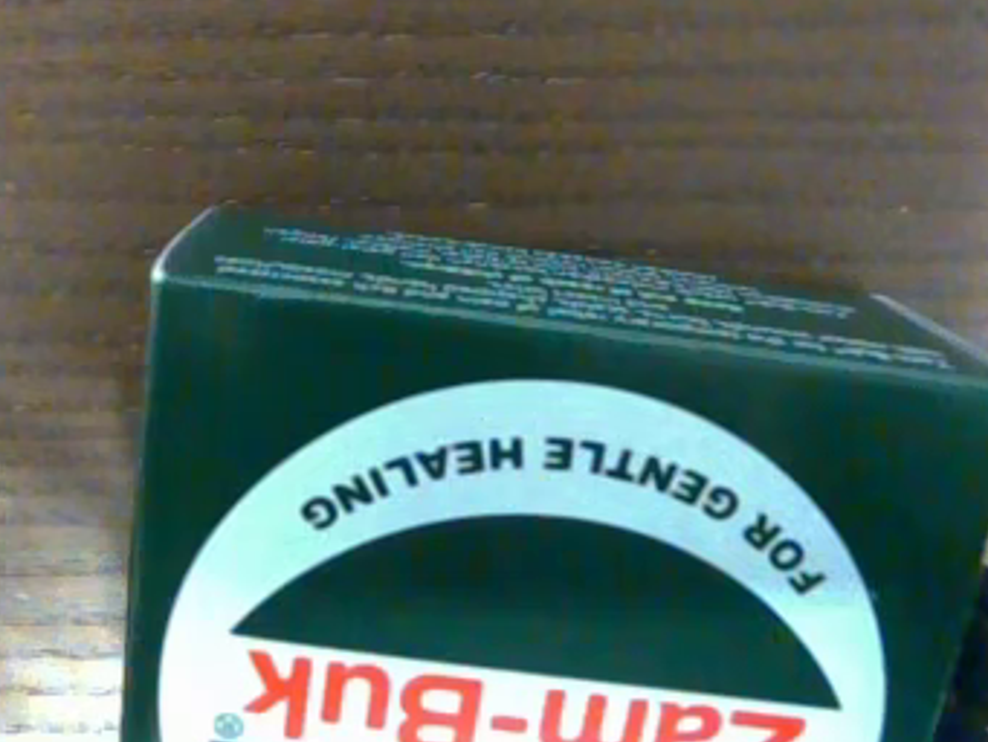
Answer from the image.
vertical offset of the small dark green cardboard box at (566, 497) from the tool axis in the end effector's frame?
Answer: up: 0.027 m
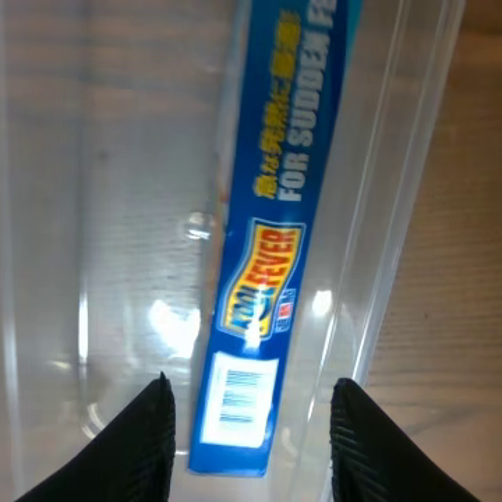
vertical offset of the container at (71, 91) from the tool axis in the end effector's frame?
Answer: up: 0.051 m
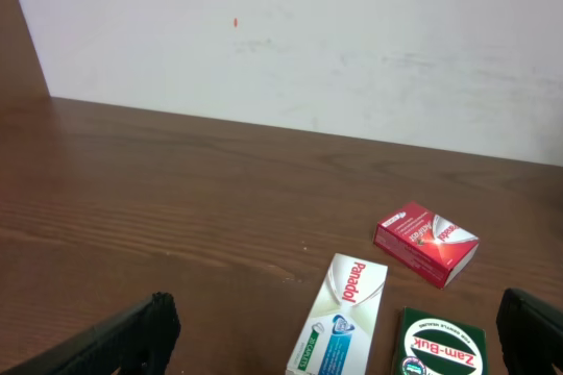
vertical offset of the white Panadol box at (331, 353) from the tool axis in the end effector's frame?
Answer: down: 0.131 m
